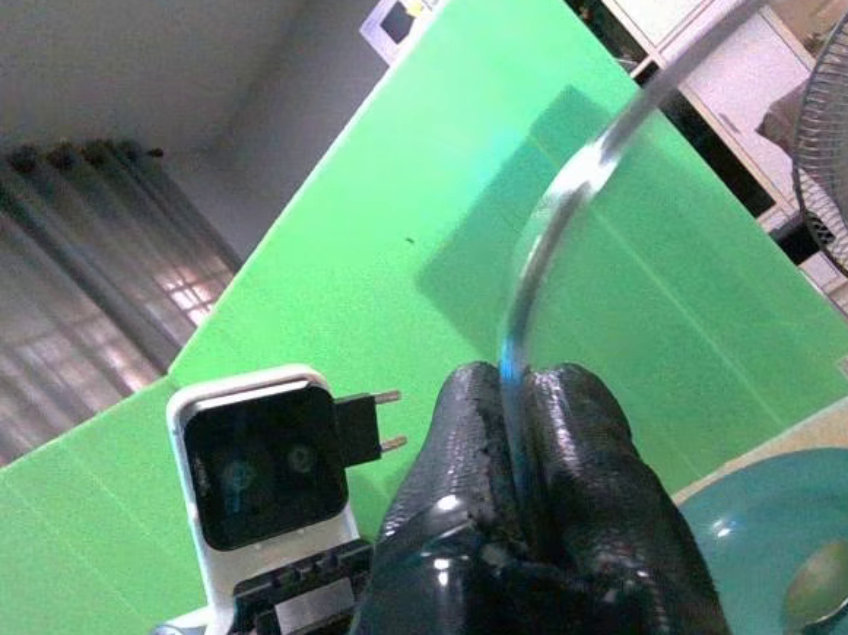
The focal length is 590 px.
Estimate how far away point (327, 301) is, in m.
0.650
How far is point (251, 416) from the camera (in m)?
0.180
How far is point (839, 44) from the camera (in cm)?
60.9
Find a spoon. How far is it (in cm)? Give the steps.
Location: (810, 589)
Endpoints: (786, 592), (820, 624)
Size in pixels = sqrt((820 - 786)^2 + (624 - 592)^2) = 47 px
Actual size: about 2.7 cm
Distance from the camera = focal length * actual size / size in pixels = 590 * 2.7 / 47 = 33.9 cm
